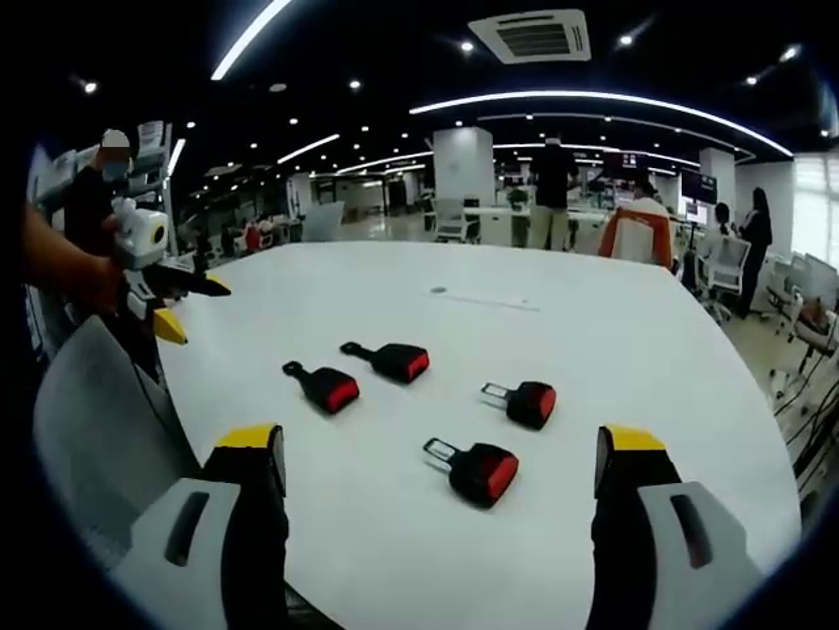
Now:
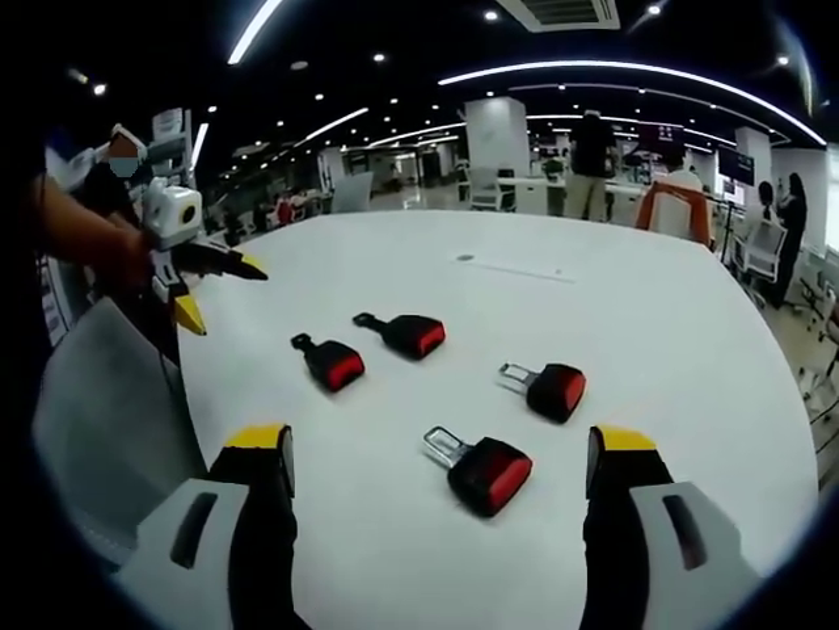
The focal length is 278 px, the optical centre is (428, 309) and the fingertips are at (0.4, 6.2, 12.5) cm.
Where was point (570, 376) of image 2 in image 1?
[543, 390]
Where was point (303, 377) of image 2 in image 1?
[299, 401]
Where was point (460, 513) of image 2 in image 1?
[462, 507]
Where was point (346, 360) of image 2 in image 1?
[342, 384]
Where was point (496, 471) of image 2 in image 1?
[490, 469]
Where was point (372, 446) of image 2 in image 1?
[376, 459]
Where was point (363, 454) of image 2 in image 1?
[369, 466]
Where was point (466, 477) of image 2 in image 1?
[466, 475]
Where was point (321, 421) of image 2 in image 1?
[322, 440]
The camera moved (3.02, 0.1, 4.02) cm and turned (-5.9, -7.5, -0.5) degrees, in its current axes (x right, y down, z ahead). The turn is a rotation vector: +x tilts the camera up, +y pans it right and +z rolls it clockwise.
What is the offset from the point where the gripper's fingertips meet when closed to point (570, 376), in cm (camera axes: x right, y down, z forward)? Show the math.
Same point in image 1: (543, 390)
Lens distortion: too large to triangulate
Estimated depth ≈ 22.9 cm
Right of the camera ≈ 13.2 cm
Down from the camera ≈ 6.2 cm
From the fingertips = (right, down, depth) − fingertips = (13.2, 6.2, 22.9) − (0.4, 6.2, 12.5) = (12.8, 0.0, 10.4) cm
Between the fingers? no
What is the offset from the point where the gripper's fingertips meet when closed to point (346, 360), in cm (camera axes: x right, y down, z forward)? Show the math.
Same point in image 1: (342, 384)
Lens distortion: small
Corrected for the turn = (342, 384) rotated by (5.9, 7.5, 0.5) degrees = (381, 352)
Parallax in x = 381 − 346 = 35 px
Pixels from centre = 381 − 428 = -47 px
Depth = (focal length × move right − pixels from centre × move ahead) / parallax = (278 × 3.02 − (-47) × 4.02) / 35 = (839.56 − (-188.94)) / 35 = 1028.5 / 35 = 29.4 cm
Right of the camera ≈ -9.0 cm
Down from the camera ≈ 5.6 cm
From the fingertips = (right, down, depth) − fingertips = (-9.0, 5.6, 29.4) − (0.4, 6.2, 12.5) = (-9.4, -0.6, 16.9) cm
Between the fingers? no
